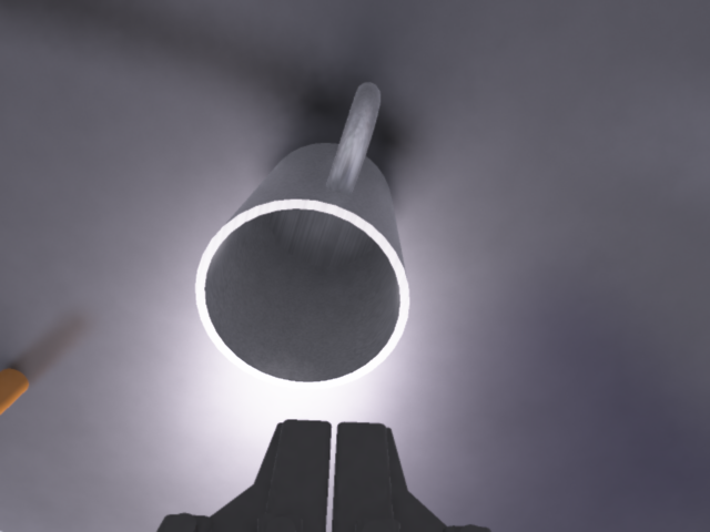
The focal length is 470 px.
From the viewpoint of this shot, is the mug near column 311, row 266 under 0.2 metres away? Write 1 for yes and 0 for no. 0
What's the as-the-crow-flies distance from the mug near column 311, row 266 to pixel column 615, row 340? About 0.201 metres
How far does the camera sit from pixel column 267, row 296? About 0.222 metres
